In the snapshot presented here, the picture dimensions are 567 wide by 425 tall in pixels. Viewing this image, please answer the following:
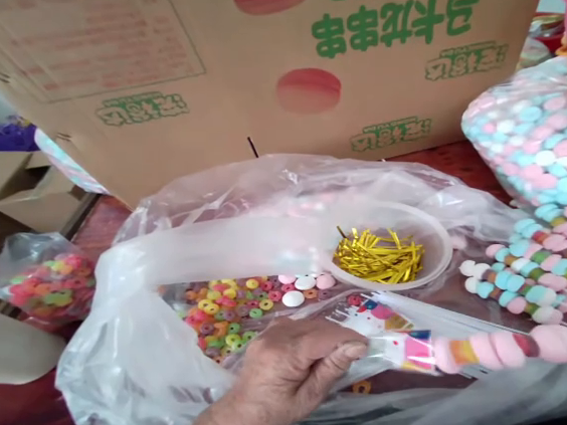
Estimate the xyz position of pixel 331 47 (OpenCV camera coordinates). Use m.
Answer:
(0.067, -0.287, 0.432)

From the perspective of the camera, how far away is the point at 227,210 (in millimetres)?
440

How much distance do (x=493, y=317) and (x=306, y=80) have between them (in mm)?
474

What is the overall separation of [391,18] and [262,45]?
0.174m

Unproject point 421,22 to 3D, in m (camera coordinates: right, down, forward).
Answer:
(0.186, -0.337, 0.422)

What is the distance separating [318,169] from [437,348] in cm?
32.0

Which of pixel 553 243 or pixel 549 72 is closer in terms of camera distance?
pixel 553 243

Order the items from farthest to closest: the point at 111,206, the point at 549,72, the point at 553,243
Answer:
the point at 111,206 > the point at 549,72 > the point at 553,243

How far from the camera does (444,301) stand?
358 millimetres

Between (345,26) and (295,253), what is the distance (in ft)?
1.290

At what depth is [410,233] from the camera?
431 millimetres

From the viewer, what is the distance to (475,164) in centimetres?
56.5

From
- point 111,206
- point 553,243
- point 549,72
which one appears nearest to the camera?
point 553,243

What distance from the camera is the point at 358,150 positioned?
0.579 m

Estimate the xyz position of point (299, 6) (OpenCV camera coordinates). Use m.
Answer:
(0.021, -0.315, 0.388)

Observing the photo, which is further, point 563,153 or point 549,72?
point 549,72

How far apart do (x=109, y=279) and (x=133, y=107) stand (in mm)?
321

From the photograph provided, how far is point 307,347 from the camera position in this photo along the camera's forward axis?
8.41 inches

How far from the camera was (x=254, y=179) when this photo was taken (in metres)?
0.458

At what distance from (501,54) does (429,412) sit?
644 mm

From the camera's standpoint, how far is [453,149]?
1.981 ft

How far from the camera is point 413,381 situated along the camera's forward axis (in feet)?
0.989
